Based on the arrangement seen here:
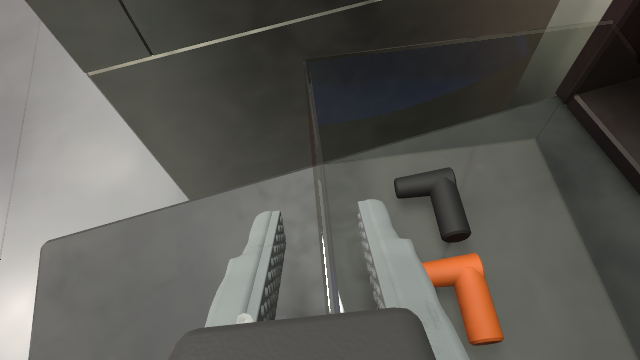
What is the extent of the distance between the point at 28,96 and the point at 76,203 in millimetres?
645

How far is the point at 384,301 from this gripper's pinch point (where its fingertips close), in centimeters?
7.1

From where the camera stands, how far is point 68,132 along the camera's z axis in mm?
1475

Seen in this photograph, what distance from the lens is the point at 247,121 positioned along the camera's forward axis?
0.728 metres

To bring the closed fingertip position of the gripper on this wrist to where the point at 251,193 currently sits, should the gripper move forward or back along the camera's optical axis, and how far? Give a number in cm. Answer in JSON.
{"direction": "forward", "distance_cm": 11.0}

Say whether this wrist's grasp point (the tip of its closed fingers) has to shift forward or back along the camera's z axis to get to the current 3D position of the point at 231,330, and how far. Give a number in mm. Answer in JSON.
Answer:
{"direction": "back", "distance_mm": 120}

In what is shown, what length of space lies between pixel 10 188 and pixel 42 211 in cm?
18.6

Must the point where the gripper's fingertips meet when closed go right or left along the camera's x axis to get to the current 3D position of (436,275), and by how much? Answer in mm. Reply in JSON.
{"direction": "right", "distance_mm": 66}

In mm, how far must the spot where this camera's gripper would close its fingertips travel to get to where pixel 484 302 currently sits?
107

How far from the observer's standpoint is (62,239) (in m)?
0.271

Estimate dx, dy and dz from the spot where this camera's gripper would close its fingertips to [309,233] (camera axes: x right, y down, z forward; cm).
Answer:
(-0.8, 1.7, 9.0)

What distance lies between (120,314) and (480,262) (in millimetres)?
220

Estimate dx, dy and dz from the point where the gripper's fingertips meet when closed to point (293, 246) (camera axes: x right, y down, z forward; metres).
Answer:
(-0.018, 0.025, 0.086)

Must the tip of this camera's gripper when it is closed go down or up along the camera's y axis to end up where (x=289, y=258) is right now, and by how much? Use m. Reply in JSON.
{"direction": "down", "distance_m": 0.032}

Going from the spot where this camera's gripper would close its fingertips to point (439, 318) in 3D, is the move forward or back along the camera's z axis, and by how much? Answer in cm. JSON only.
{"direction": "back", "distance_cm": 7.7}

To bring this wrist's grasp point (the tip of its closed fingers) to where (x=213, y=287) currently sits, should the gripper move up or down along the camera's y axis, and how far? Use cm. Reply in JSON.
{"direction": "down", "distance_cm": 5.0}

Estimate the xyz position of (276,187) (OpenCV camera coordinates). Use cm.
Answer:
(-3.2, 0.5, 27.8)

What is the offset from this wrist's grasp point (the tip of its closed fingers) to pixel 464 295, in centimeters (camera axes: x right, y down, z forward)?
(7.9, 4.5, 4.4)

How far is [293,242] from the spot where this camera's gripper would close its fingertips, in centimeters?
9.2

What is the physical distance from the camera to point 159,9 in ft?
1.660
